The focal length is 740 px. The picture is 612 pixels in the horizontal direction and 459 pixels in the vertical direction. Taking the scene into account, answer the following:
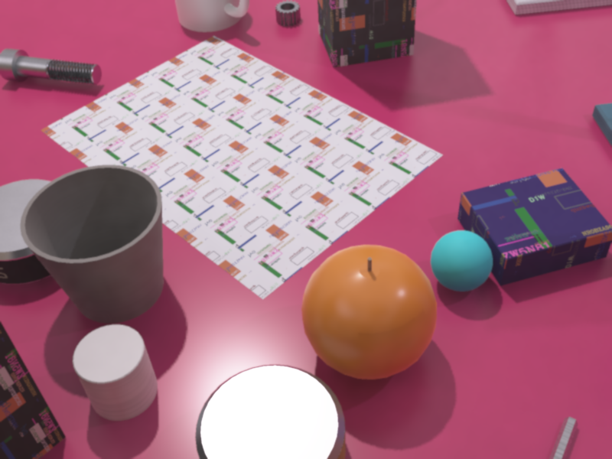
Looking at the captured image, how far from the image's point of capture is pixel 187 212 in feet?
1.940

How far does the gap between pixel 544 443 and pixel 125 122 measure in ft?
1.478

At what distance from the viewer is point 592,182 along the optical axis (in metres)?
0.592

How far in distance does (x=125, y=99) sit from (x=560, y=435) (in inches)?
19.18

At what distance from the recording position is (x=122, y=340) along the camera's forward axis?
0.452m

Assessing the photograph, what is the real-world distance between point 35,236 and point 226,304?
13.6cm

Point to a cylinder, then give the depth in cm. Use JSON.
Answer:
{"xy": [115, 372], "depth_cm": 43.6}

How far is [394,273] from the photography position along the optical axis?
436 mm

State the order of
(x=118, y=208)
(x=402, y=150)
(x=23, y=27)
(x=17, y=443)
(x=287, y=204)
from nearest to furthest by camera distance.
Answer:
(x=17, y=443) → (x=118, y=208) → (x=287, y=204) → (x=402, y=150) → (x=23, y=27)

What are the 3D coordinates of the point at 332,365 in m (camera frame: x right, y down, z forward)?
(0.016, 0.083, 0.449)

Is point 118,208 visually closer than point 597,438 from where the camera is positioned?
No

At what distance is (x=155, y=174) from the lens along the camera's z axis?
0.625 meters

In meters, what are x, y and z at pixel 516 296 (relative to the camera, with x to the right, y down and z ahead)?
(0.147, 0.047, 0.515)

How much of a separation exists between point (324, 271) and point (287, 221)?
137mm

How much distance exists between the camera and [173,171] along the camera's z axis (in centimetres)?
62.7

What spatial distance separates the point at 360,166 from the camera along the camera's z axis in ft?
2.033

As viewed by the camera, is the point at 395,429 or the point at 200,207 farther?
the point at 200,207

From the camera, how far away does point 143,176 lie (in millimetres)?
504

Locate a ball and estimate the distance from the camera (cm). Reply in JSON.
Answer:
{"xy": [461, 261], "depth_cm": 49.2}

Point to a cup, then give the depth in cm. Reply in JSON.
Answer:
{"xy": [99, 228], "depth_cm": 53.9}
